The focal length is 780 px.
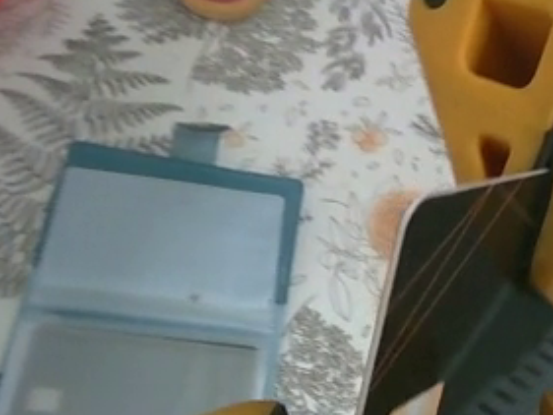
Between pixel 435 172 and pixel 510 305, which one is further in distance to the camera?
pixel 435 172

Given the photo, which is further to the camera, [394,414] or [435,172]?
[435,172]

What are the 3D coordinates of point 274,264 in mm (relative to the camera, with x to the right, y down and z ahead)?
(0, 24, 343)

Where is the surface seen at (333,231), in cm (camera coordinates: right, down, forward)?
(2.7, 1.1, 36.1)

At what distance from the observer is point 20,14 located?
1.313ft

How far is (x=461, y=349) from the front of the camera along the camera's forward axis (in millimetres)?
85

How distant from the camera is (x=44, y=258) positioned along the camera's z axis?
1.107 ft

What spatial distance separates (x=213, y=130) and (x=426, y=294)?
312mm

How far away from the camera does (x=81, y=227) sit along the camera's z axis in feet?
1.13

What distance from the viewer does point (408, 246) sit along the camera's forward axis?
0.07 metres

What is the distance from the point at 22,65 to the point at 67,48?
0.02 meters

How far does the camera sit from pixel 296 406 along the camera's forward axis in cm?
32.2

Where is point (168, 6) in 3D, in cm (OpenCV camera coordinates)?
(-5.6, -10.6, 41.4)

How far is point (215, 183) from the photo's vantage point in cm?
35.5

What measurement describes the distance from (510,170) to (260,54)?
325 mm

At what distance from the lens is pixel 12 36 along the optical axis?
0.39m

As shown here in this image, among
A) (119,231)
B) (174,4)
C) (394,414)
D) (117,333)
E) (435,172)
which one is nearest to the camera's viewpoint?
(394,414)

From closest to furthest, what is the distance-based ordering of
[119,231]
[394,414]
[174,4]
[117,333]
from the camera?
[394,414], [117,333], [119,231], [174,4]

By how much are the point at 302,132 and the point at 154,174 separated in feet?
0.25

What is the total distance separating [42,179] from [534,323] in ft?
0.97

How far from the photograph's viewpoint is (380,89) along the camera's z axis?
405 millimetres

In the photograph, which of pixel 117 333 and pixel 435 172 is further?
pixel 435 172

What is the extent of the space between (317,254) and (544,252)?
266mm
